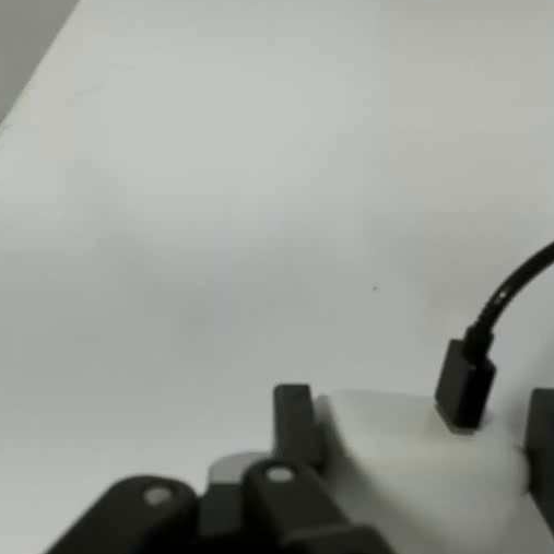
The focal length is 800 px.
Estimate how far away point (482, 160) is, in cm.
22.6
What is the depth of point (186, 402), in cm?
25.3
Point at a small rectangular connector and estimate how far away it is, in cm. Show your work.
Pixel: (471, 390)
Edges: (451, 426), (472, 358)
Size in the image = sqrt((472 - 451)**2 + (426 - 358)**2) = 71 px
True size ~ 1.5 cm
Depth = focal length * true size / size in the image = 800 * 1.5 / 71 = 16.9 cm
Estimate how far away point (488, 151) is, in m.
0.225
